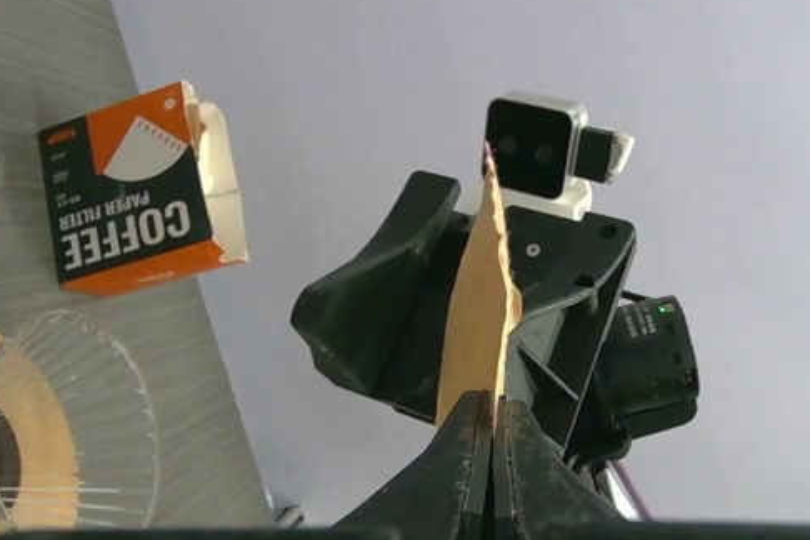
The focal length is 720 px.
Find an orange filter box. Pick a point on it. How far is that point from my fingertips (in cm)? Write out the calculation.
Where the fingertips would meet: pixel (486, 413), depth ≈ 14.9 cm
Orange filter box: pixel (137, 159), depth ≈ 55.5 cm
Ahead = object depth - fingertip depth = 55.5 - 14.9 = 40.6 cm
Right of the fingertips ≈ -27.7 cm
Down from the fingertips ≈ -14.7 cm
Total distance = √(ahead² + right² + down²) = √(40.6² + (-27.7)² + (-14.7)²) = 51.3 cm
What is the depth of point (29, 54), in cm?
58.9
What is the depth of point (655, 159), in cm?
78.3
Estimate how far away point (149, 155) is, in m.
0.553
